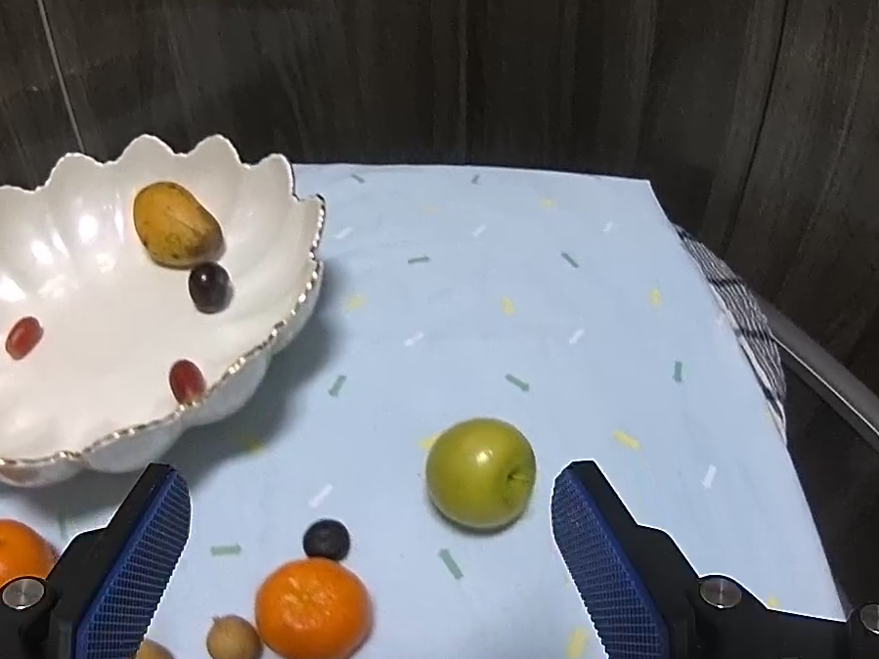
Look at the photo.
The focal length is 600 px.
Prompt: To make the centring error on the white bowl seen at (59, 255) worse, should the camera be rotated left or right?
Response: Right

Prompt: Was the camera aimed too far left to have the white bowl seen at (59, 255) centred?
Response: No

